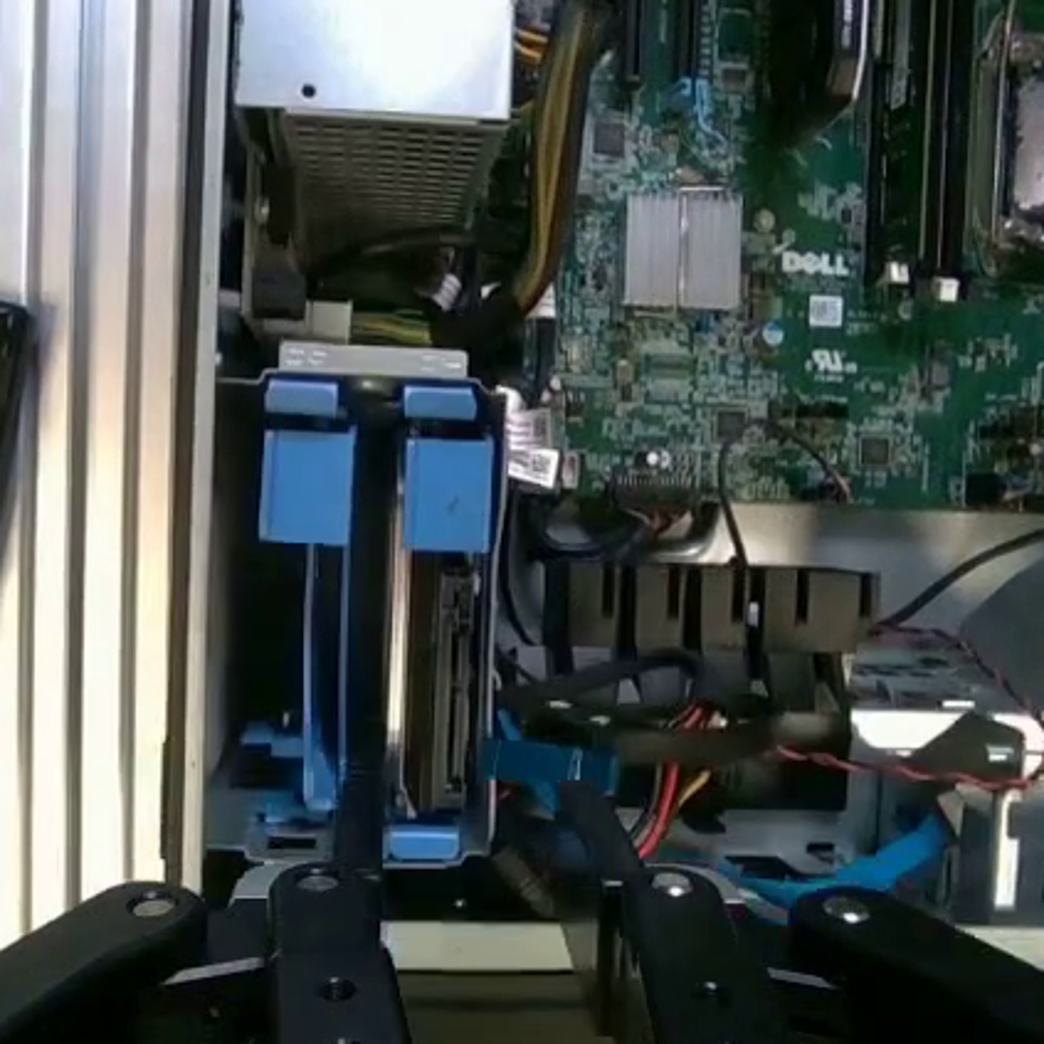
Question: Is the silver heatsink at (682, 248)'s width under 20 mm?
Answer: no

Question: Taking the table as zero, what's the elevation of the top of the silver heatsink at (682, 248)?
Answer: approx. 25 mm

